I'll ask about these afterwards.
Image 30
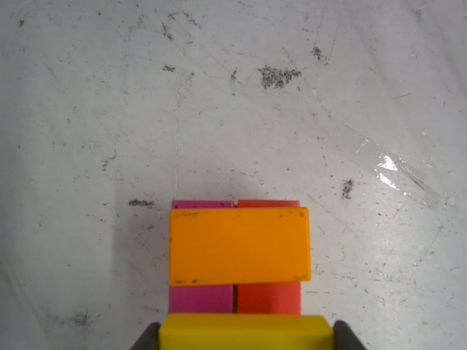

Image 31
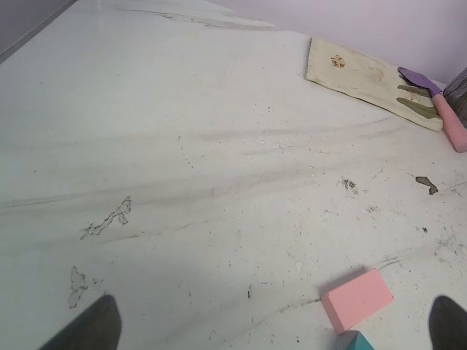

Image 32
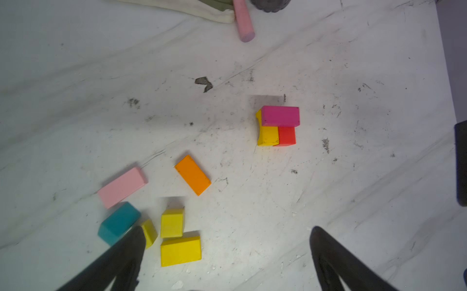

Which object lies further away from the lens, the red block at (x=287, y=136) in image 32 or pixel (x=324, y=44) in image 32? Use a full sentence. Of the red block at (x=287, y=136) in image 32 and pixel (x=324, y=44) in image 32, the one with the larger depth is pixel (x=324, y=44) in image 32.
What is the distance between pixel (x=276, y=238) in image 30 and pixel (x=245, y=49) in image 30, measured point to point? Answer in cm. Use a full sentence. Pixel (x=276, y=238) in image 30 and pixel (x=245, y=49) in image 30 are 12.9 centimetres apart.
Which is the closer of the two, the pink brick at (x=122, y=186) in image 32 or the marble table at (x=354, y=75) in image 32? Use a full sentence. Between the pink brick at (x=122, y=186) in image 32 and the marble table at (x=354, y=75) in image 32, the lens is nearest to the pink brick.
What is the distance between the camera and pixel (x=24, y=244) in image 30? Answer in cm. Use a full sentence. Seen from the camera, pixel (x=24, y=244) in image 30 lies at a depth of 16.4 centimetres.
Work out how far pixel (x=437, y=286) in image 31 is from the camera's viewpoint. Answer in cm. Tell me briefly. The scene depth at pixel (x=437, y=286) in image 31 is 30.2 centimetres.
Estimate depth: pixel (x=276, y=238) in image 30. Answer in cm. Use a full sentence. Pixel (x=276, y=238) in image 30 appears at a camera distance of 10.6 centimetres.
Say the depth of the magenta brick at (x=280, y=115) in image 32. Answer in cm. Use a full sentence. Looking through the camera, the magenta brick at (x=280, y=115) in image 32 is about 26.3 centimetres away.
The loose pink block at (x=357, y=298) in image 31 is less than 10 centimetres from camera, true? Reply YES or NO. NO
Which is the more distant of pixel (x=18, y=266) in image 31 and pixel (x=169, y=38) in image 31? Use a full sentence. As for pixel (x=18, y=266) in image 31 and pixel (x=169, y=38) in image 31, the farther away is pixel (x=169, y=38) in image 31.
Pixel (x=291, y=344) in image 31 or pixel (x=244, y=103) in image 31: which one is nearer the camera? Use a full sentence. Comparing how far pixel (x=291, y=344) in image 31 and pixel (x=244, y=103) in image 31 are from the camera, the nearer is pixel (x=291, y=344) in image 31.
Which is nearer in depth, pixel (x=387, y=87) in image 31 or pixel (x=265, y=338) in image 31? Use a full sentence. Of pixel (x=387, y=87) in image 31 and pixel (x=265, y=338) in image 31, nearest the camera position is pixel (x=265, y=338) in image 31.
